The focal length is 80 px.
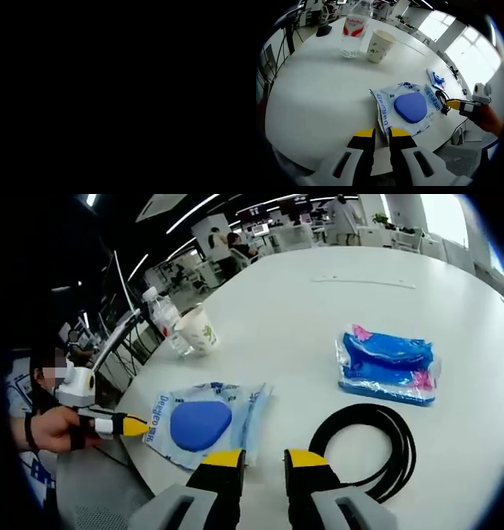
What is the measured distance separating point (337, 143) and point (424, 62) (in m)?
0.527

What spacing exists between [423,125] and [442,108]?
0.501ft

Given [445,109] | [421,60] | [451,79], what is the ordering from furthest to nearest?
[451,79]
[421,60]
[445,109]

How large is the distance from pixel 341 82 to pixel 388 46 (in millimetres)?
133

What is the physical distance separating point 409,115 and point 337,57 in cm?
22.7

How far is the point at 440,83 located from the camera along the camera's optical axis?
0.352 meters

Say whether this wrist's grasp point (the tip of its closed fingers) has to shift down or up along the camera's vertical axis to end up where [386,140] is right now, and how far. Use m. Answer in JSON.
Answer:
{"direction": "down", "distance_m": 0.037}

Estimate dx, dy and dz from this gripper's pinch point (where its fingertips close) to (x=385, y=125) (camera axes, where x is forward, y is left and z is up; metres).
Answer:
(0.007, -0.007, -0.006)

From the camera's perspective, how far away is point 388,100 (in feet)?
0.565

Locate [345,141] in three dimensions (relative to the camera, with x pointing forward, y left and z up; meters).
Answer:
(0.102, 0.059, -0.076)

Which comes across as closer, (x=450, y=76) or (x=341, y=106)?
(x=341, y=106)

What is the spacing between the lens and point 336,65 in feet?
0.538

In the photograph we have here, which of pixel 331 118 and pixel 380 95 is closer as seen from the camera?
pixel 331 118

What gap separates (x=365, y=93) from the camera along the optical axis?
0.161 metres

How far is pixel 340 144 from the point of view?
3.77 inches

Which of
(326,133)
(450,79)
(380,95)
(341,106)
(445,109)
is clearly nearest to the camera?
(326,133)

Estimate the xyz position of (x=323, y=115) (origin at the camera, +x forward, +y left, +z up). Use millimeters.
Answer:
(106, 98, -39)

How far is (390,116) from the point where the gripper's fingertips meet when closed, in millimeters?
38

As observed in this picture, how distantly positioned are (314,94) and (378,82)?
0.461ft

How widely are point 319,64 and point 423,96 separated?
0.975 ft

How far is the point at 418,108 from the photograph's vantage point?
18.7 cm

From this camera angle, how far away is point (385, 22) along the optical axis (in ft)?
7.048

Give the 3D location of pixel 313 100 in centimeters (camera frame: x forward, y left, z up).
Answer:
(10.8, 12.4, -1.4)

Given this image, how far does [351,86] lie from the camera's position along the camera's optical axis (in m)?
0.155

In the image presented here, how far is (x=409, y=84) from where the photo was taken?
0.225 m

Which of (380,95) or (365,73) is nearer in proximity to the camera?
(380,95)

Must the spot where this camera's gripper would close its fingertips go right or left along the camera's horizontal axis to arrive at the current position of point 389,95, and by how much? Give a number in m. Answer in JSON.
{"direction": "right", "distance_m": 0.019}
